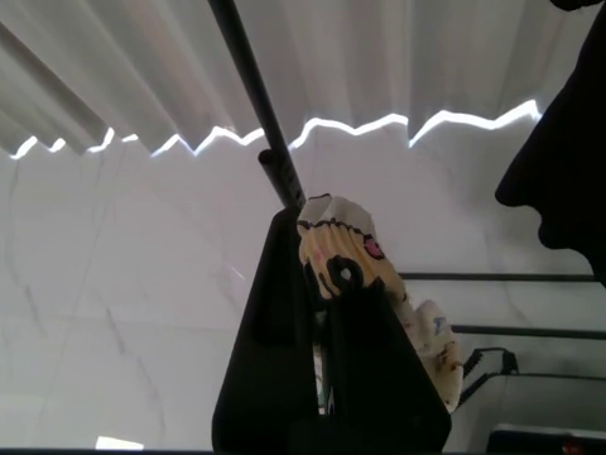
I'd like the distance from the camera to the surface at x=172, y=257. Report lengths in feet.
roughly 4.5 feet
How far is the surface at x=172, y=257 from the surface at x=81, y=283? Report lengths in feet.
roughly 1.2 feet
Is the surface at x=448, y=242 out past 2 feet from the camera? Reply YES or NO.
YES
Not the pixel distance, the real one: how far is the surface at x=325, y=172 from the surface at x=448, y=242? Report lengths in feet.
roughly 1.4 feet
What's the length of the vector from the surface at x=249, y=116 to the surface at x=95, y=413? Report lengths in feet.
roughly 3.5 feet
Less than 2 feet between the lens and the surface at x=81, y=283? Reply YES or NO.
NO
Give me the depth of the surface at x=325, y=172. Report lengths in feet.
roughly 4.5 feet
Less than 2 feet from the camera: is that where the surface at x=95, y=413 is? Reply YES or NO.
NO
